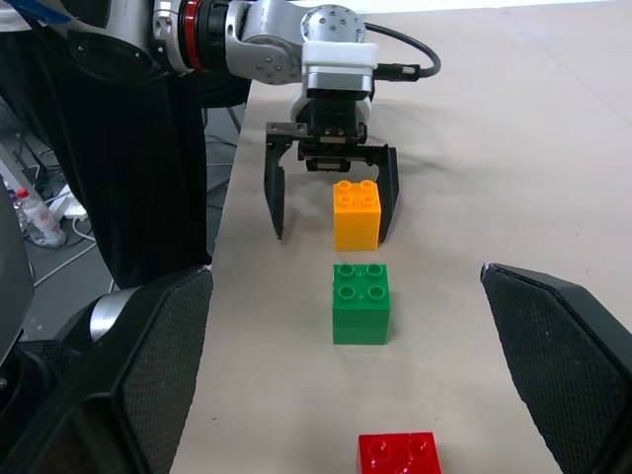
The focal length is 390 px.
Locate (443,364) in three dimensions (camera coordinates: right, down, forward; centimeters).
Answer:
(7.3, 7.0, 21.1)

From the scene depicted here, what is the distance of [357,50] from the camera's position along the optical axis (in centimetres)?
23.7

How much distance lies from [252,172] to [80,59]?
0.498 ft

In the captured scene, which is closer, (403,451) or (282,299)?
(403,451)

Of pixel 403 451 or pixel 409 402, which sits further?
pixel 409 402

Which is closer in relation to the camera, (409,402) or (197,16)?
(409,402)

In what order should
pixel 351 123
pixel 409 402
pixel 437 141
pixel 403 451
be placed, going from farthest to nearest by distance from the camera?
pixel 437 141 → pixel 351 123 → pixel 409 402 → pixel 403 451

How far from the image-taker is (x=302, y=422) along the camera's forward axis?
0.194m

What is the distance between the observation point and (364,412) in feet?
0.643

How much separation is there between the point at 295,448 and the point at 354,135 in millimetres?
196

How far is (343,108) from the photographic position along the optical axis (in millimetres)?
267

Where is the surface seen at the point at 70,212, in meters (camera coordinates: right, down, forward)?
(-0.875, -0.088, 1.408)

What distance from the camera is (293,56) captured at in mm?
287

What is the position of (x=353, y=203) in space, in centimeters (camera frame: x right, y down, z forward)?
(2.7, -2.1, 24.8)

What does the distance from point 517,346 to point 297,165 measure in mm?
281

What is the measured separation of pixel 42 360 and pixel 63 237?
1176 mm

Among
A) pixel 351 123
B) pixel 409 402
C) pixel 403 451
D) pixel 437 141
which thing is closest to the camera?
pixel 403 451

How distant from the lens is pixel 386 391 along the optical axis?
20.3cm

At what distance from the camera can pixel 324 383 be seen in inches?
8.18

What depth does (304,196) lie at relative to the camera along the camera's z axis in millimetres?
317

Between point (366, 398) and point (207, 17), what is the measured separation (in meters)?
0.280

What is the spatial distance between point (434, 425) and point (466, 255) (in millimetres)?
118

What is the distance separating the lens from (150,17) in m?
0.282
